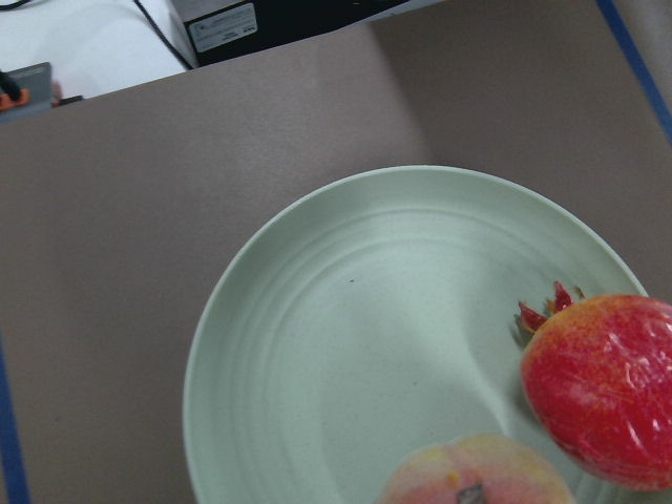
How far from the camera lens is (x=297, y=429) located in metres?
0.23

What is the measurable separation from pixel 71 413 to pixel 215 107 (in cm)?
17.5

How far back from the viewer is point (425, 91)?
288mm

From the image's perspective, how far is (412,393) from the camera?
0.24 meters

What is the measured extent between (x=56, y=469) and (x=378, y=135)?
0.23m

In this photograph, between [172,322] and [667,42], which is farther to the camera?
[667,42]

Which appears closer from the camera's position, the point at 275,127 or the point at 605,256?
the point at 605,256

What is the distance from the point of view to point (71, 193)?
0.850 feet

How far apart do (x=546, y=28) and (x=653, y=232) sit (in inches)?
5.60

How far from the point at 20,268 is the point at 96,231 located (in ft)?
0.13

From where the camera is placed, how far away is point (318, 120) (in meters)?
0.28

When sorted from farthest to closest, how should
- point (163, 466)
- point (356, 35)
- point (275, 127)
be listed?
point (356, 35) → point (275, 127) → point (163, 466)

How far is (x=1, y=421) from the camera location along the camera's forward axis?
22.8 cm

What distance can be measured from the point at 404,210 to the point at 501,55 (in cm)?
12.6

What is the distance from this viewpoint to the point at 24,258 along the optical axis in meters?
0.25

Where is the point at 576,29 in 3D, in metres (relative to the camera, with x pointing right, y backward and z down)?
(0.153, -0.307, -0.140)

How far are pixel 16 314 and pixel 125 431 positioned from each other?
8.1 centimetres

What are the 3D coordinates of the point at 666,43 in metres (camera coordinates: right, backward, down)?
(0.212, -0.309, -0.133)

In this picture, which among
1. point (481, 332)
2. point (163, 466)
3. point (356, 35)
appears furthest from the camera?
point (356, 35)

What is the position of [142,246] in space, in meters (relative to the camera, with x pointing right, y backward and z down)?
(-0.101, -0.253, -0.002)

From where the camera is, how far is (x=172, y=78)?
280 millimetres

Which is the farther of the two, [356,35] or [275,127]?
[356,35]

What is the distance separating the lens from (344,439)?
0.751 feet
